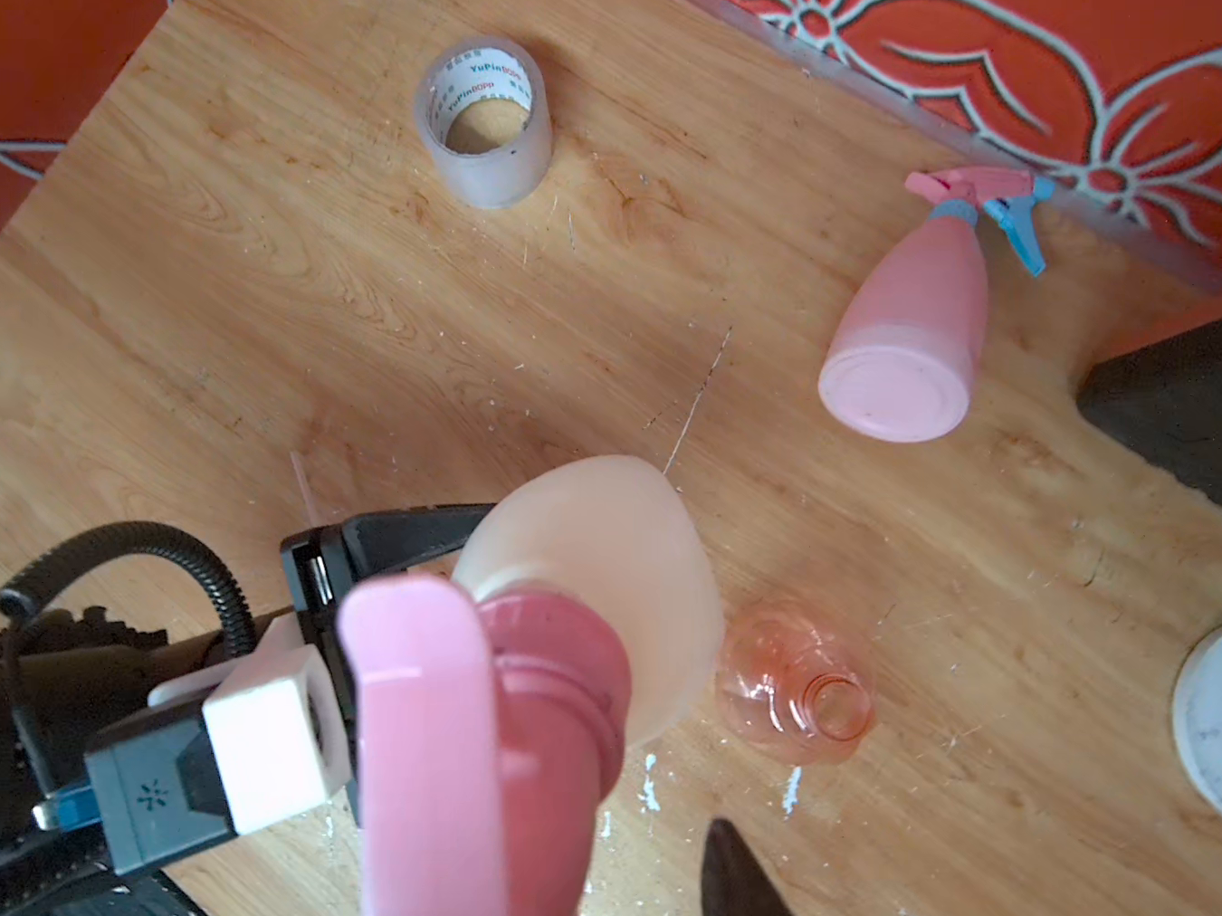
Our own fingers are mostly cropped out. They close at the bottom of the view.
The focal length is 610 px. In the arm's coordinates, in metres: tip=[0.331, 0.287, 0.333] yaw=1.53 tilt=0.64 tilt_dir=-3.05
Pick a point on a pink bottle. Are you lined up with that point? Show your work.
Pink bottle: pixel (908, 340)
Going straight down, the gripper lands at: (588, 857)
Error right in the image ≈ 0.152 m
Error up in the image ≈ 0.178 m
Image right, in the arm's axes = (cos(yaw), sin(yaw)) = (cos(1.53), sin(1.53)) = (0.041, 0.999)
Image up, in the arm's axes = (-sin(yaw), cos(yaw)) = (-0.999, 0.041)
Move = error right * image right + error up * image up = 0.152 * (0.041, 0.999) + 0.178 * (-0.999, 0.041) = (-0.172, 0.159) m
Target = tip + move = (0.331, 0.287) + (-0.172, 0.159) = (0.159, 0.446) m
Distance to move = sqrt((-0.172)^2 + 0.159^2) = 0.234 m
Lined up (within 0.02 m)? 0.234 >= 0.02, so no
